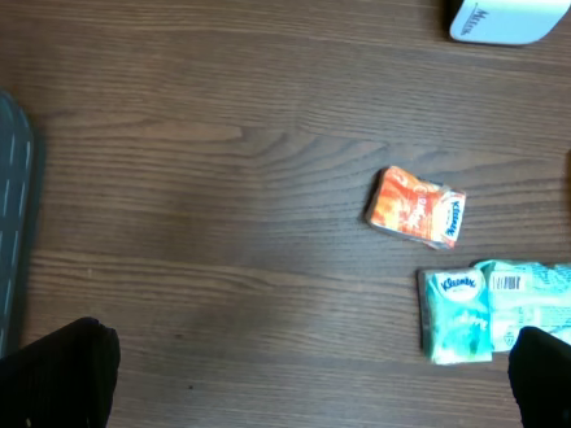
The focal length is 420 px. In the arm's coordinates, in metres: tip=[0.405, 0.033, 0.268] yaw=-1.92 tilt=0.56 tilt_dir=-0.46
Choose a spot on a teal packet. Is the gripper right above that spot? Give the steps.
Teal packet: at (452, 289)
Spot straight below the gripper: (287, 266)
Error right in the image ≈ 0.134 m
Error up in the image ≈ -0.018 m
Image right, in the arm's axes = (cos(yaw), sin(yaw)) = (cos(-1.92), sin(-1.92)) = (-0.342, -0.940)
Image up, in the arm's axes = (-sin(yaw), cos(yaw)) = (0.940, -0.342)
Move = error right * image right + error up * image up = 0.134 * (-0.342, -0.940) + (-0.018) * (0.940, -0.342) = (-0.063, -0.120) m
Goal = tip + move = (0.405, 0.033) + (-0.063, -0.120) = (0.342, -0.087) m
Length of the move = sqrt((-0.063)^2 + (-0.120)^2) = 0.136 m
Lined up (within 0.02 m)? 0.136 >= 0.02, so no
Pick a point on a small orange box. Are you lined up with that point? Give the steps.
Small orange box: at (417, 209)
Spot straight below the gripper: (287, 266)
Error right in the image ≈ 0.105 m
Error up in the image ≈ 0.048 m
Image right, in the arm's axes = (cos(yaw), sin(yaw)) = (cos(-1.92), sin(-1.92)) = (-0.342, -0.940)
Image up, in the arm's axes = (-sin(yaw), cos(yaw)) = (0.940, -0.342)
Move = error right * image right + error up * image up = 0.105 * (-0.342, -0.940) + 0.048 * (0.940, -0.342) = (0.009, -0.115) m
Goal = tip + move = (0.405, 0.033) + (0.009, -0.115) = (0.414, -0.082) m
Length of the move = sqrt(0.009^2 + (-0.115)^2) = 0.115 m
Lined up (within 0.02 m)? 0.115 >= 0.02, so no
